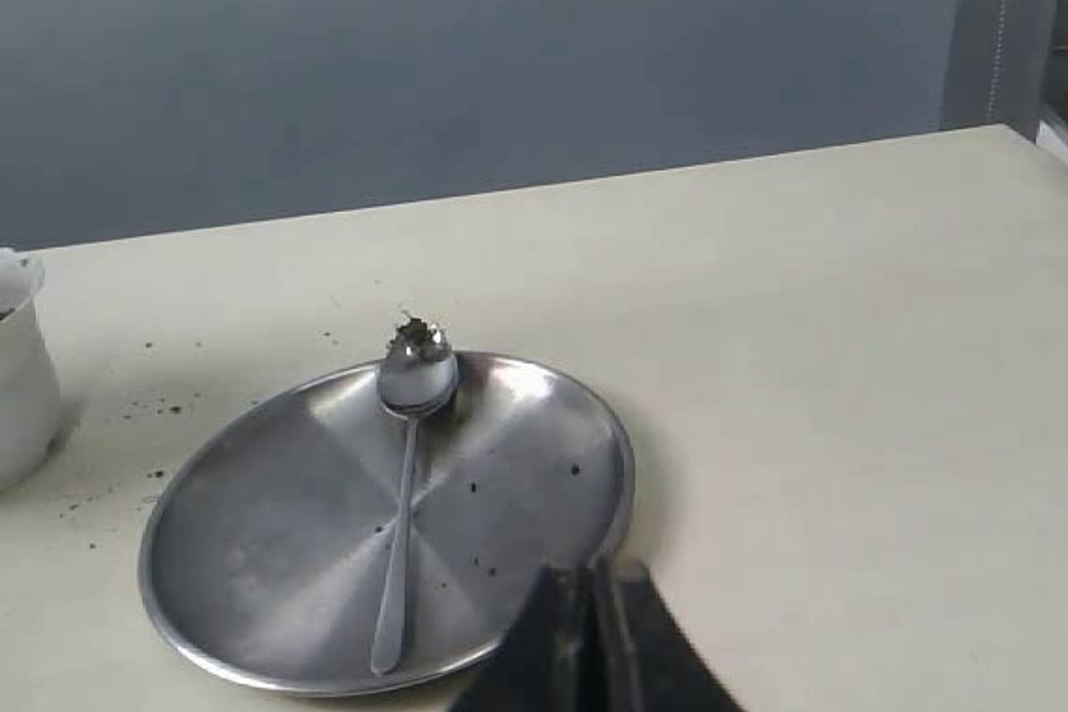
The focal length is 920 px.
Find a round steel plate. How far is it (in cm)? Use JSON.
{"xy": [268, 534], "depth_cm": 39.9}
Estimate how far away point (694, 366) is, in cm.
48.6
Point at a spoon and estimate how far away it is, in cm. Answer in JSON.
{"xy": [418, 371], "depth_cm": 44.3}
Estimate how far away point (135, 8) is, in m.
0.79
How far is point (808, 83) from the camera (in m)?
0.89
